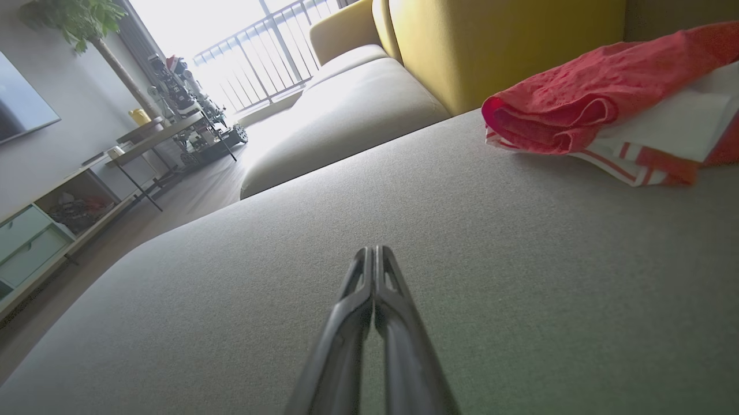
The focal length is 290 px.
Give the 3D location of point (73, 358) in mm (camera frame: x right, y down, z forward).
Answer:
(-346, 178, 315)

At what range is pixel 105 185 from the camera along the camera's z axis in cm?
213.0

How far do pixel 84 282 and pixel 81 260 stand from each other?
55.6 cm

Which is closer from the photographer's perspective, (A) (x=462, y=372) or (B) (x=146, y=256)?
(A) (x=462, y=372)

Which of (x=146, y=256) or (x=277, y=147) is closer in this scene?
(x=146, y=256)

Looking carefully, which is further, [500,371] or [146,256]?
[146,256]

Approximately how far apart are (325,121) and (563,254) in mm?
713

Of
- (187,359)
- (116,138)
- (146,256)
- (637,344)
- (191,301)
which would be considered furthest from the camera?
(116,138)

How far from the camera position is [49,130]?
7.462 feet

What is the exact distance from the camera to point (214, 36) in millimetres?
3164

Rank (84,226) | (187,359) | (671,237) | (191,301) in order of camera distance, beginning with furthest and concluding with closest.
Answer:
1. (84,226)
2. (191,301)
3. (187,359)
4. (671,237)

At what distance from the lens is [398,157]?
38.2 centimetres

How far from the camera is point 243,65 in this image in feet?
10.900

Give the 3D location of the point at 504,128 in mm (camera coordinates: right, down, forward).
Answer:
(127, -74, 270)

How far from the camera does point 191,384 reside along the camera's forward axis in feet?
0.746

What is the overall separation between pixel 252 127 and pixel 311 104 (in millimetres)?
2505

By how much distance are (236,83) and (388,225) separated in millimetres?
3850

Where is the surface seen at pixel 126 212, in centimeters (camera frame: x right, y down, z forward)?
(-218.3, 5.6, 252.3)

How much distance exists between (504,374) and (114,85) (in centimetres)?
407.5

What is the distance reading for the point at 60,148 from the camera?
231.8 centimetres

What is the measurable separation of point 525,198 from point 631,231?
0.237 ft

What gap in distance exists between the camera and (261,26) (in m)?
3.135

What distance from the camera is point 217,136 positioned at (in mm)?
2701
